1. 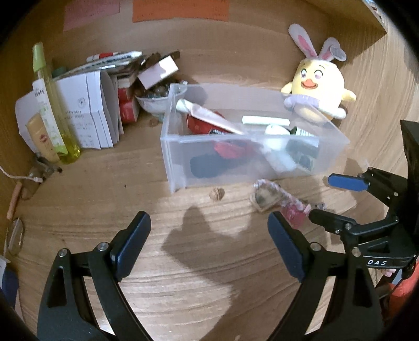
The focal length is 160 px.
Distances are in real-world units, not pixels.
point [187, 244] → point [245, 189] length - 10 cm
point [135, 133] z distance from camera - 27 cm
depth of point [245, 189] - 20 cm
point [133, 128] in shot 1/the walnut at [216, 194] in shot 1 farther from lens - point [133, 128] in shot 1
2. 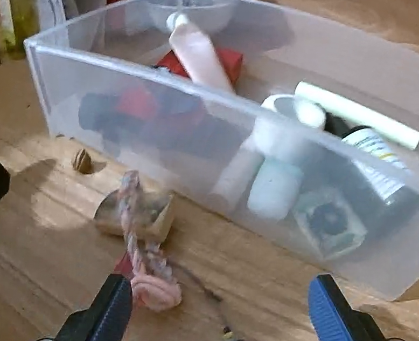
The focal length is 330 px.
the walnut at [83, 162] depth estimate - 20 cm
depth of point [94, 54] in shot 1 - 22 cm
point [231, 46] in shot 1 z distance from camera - 30 cm
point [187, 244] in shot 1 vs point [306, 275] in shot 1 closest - point [306, 275] in shot 1
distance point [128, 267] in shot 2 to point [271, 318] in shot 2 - 7 cm
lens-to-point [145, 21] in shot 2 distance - 26 cm
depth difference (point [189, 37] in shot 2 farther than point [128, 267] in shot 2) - 12 cm
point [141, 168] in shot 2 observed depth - 20 cm
